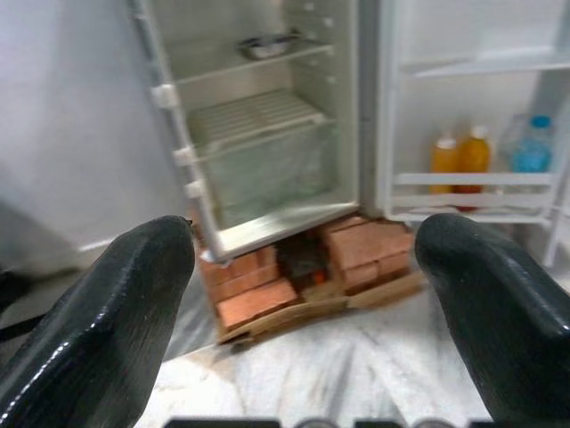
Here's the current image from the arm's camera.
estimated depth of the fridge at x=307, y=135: 922 millimetres.
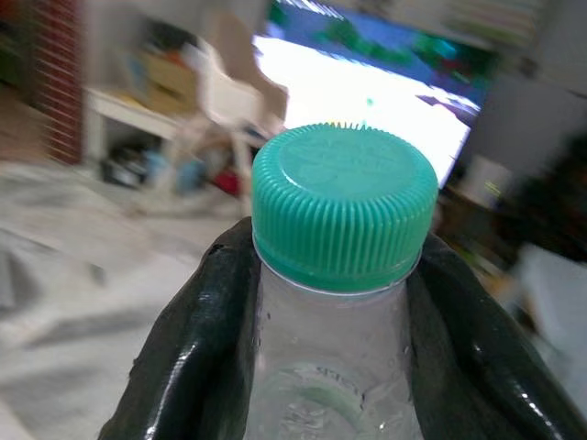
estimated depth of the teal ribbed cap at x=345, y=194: 62 millimetres.
